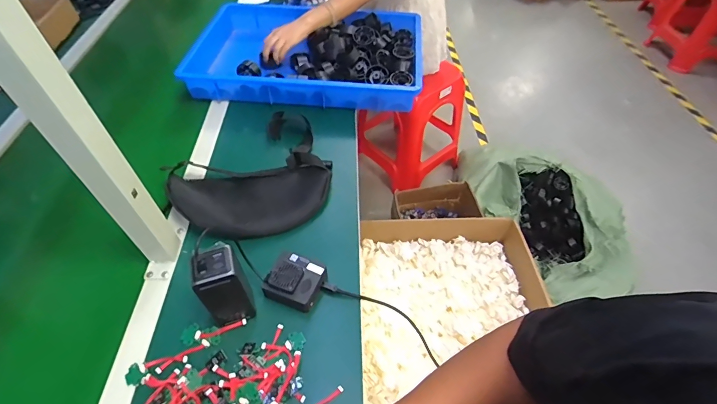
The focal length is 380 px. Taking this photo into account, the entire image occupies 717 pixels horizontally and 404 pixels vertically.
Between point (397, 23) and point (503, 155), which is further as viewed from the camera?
point (503, 155)

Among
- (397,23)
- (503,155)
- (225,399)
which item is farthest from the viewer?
(503,155)

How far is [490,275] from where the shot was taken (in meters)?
1.07

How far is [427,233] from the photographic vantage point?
3.770 feet

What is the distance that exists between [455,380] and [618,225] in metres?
1.12

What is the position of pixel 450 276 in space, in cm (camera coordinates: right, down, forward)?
(26.4, 21.5, 108.3)

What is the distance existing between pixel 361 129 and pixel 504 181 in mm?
677

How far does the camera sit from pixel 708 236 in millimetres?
1452

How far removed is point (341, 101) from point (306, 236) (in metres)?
0.36

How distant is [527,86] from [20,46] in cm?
216.8

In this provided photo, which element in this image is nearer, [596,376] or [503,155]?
[596,376]

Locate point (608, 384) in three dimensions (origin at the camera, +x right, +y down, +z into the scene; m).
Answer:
(0.169, 0.123, 0.254)

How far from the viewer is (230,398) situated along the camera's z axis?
47.1 centimetres

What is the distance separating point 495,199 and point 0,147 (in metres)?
1.38

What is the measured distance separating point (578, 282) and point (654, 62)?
63.43 inches

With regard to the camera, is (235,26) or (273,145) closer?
(273,145)

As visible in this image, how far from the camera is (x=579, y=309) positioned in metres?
0.39

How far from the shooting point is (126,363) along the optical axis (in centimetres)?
51.3

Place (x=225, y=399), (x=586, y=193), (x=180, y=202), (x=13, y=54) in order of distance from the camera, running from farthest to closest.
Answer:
(x=586, y=193)
(x=180, y=202)
(x=225, y=399)
(x=13, y=54)

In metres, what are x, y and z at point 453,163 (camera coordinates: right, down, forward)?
(0.450, -0.185, 1.788)

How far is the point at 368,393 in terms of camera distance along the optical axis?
0.87 m

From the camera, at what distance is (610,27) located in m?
2.31

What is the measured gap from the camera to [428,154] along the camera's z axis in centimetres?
179.9
